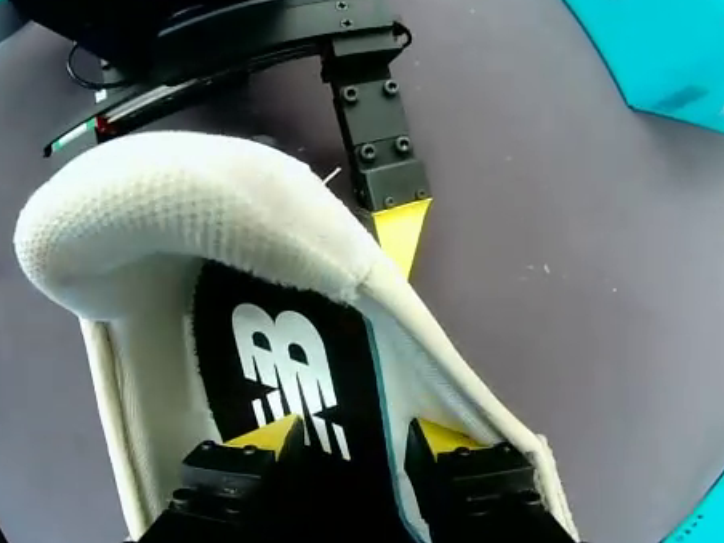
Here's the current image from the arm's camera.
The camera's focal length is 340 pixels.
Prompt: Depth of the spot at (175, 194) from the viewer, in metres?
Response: Estimated at 0.065 m.

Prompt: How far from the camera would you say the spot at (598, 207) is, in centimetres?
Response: Estimated at 16.2 cm.

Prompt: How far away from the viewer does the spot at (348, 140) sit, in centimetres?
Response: Its depth is about 10.3 cm.

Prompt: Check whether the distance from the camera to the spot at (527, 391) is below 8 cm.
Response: No

